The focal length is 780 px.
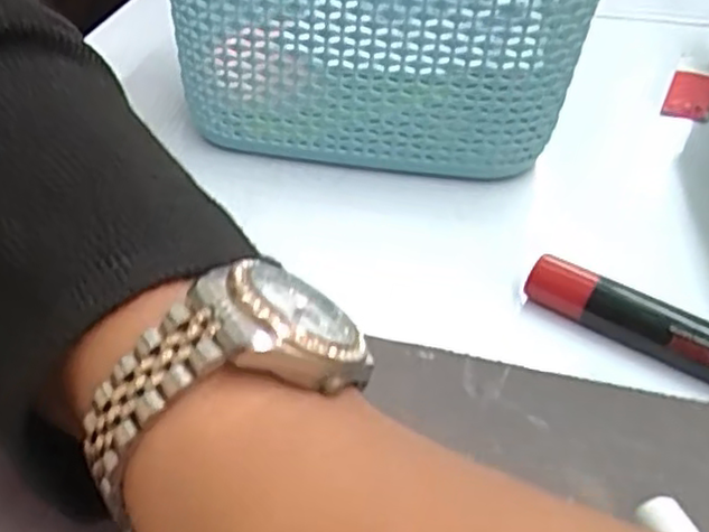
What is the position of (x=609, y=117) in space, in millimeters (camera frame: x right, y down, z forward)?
(135, -80, 437)

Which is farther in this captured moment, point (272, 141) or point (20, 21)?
point (272, 141)

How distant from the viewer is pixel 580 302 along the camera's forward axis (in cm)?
25.0

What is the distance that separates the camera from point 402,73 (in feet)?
0.944

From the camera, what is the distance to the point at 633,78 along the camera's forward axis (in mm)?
433

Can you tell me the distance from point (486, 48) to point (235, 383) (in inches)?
7.34

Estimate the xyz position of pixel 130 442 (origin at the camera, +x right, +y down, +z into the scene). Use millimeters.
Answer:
(-38, 30, 132)

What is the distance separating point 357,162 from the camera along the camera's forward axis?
31.7 cm

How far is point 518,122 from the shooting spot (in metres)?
0.296

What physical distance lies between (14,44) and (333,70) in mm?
118

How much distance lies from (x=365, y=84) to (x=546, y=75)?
64 mm

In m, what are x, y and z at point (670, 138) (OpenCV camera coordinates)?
(0.159, -0.066, 0.422)

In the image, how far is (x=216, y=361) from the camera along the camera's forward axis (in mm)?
132

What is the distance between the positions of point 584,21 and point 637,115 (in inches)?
6.33

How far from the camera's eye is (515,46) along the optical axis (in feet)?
0.909

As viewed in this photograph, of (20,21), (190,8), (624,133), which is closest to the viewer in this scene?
(20,21)

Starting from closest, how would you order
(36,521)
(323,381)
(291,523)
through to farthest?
(291,523) < (323,381) < (36,521)

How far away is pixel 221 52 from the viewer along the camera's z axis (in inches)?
11.47

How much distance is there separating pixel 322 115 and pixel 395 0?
54mm

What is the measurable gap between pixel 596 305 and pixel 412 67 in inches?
4.13

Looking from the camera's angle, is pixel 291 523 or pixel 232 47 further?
pixel 232 47

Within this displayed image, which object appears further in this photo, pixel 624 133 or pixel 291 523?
pixel 624 133

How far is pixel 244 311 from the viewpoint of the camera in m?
0.136
